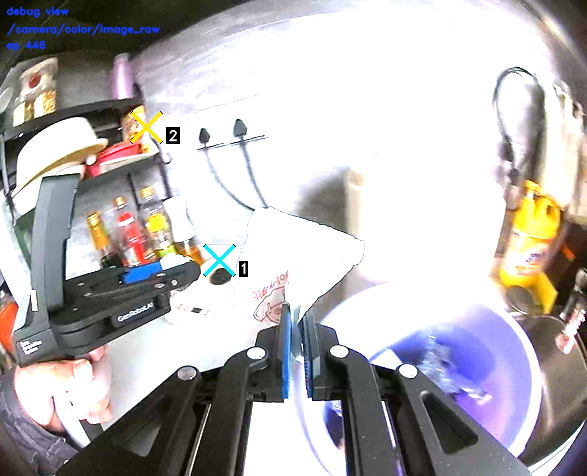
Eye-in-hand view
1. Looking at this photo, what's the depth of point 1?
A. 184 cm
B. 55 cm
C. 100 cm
B. 55 cm
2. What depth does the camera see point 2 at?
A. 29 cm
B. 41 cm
B. 41 cm
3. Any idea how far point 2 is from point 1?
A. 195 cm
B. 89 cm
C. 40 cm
C. 40 cm
